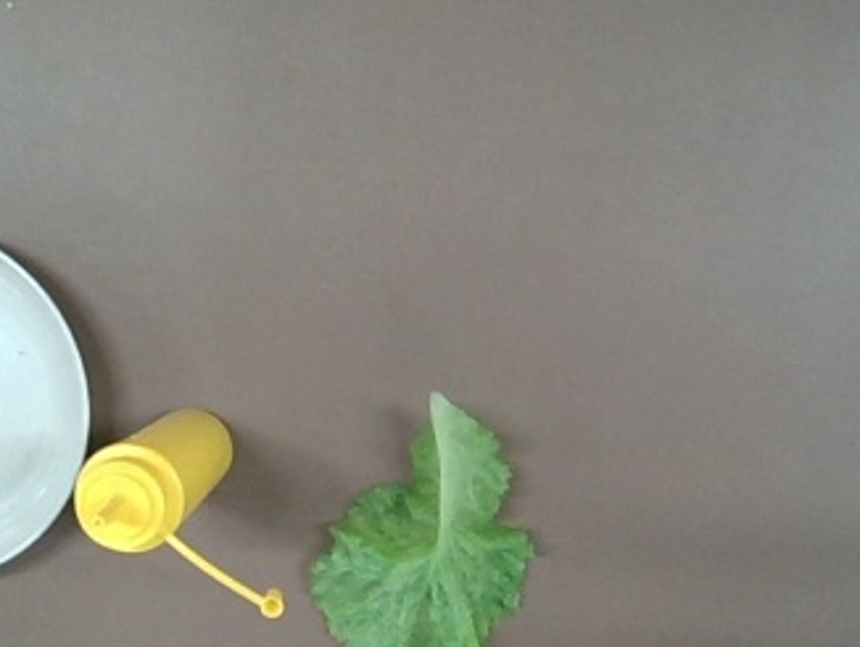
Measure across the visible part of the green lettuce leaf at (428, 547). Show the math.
Physical span ≈ 10.8 cm
Opposite edges: (361, 497), (513, 611)
Span in pixels = √((513 - 361)² + (611 - 497)²) = 190 px
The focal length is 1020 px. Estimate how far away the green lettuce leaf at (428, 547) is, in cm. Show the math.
Depth = focal length · physical span / span in pixels = 1020 · 10.8 / 190 = 58.0 cm
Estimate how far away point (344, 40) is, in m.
0.54
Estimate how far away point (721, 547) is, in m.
0.58
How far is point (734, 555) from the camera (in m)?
0.58
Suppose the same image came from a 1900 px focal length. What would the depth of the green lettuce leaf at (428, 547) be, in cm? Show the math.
Depth = focal length · physical span / span in pixels = 1900 · 10.8 / 190 = 108.0 cm
